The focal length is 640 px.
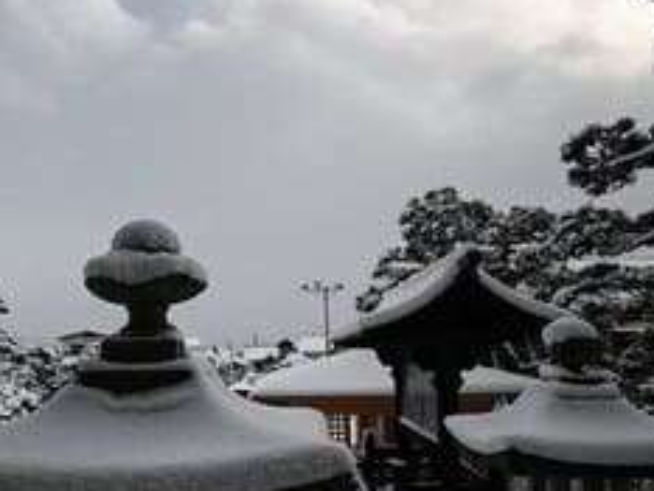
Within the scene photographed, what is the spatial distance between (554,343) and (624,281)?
967 centimetres

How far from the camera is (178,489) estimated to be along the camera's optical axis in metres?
2.05

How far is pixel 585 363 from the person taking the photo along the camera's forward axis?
507cm

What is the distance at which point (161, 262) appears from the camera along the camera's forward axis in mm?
2835

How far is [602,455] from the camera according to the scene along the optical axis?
4101mm

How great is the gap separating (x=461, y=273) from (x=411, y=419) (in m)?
4.11

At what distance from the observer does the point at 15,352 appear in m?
35.3

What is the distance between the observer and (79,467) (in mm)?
2062

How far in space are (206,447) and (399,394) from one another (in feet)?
29.8

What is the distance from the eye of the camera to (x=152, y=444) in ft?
7.59

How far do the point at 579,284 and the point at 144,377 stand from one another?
12580mm

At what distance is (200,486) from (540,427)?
2.99 meters

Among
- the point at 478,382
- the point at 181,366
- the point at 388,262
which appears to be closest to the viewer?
the point at 181,366

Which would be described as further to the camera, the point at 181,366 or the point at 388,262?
the point at 388,262

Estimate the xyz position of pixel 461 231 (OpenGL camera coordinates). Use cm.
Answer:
(429, 16, -2380)

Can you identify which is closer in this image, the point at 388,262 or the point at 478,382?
the point at 478,382

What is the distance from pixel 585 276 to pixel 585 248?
56cm

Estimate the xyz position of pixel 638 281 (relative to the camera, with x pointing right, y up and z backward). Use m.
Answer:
(5.76, -0.94, -13.73)

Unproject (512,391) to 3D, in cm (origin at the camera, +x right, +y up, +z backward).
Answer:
(363, -318, -1376)

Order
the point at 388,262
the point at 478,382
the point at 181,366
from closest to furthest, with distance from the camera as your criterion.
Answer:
the point at 181,366
the point at 478,382
the point at 388,262

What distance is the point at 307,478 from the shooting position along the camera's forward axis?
7.17 feet

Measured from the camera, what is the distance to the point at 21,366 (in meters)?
34.8
